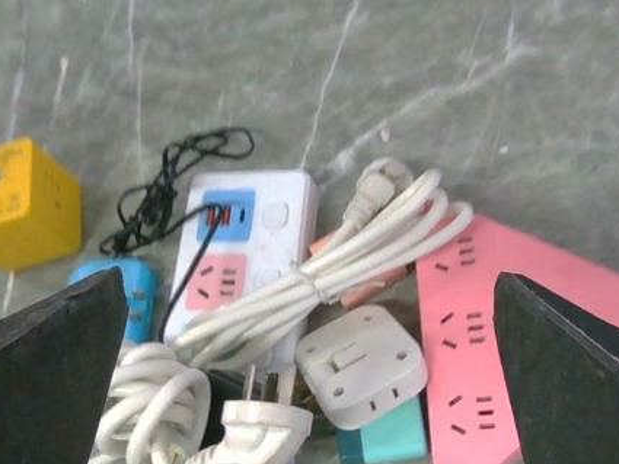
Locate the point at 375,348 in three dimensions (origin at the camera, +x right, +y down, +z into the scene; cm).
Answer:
(3.4, 6.0, 32.7)

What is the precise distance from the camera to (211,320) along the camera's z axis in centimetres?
31.7

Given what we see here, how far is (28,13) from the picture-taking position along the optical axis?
54.4 cm

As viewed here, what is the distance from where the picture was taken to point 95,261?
409 millimetres

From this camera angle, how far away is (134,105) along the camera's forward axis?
476 millimetres

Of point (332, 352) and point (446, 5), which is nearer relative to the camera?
point (332, 352)

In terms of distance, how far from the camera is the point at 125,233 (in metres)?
0.401

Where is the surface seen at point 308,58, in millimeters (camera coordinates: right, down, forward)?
(-1, -126, 455)

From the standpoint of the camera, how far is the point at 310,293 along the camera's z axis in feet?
1.055

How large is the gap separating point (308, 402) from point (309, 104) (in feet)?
0.680

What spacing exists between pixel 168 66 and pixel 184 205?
123 millimetres

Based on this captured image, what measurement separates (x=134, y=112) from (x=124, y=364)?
0.236 m

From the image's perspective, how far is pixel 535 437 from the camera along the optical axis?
118 millimetres

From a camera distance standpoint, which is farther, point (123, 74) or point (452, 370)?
point (123, 74)

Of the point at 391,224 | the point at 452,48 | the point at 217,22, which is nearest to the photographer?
the point at 391,224

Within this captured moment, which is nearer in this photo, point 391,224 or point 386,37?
point 391,224

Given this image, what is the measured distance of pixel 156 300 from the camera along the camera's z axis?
1.345 feet

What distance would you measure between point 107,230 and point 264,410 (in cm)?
24.5

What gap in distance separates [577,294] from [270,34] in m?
0.293

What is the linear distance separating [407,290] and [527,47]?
188 millimetres

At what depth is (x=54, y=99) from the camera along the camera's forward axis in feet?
1.635

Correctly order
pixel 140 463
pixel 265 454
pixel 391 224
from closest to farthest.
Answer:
pixel 265 454 → pixel 140 463 → pixel 391 224

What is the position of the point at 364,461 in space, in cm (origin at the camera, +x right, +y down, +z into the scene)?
(2.8, 11.5, 31.9)
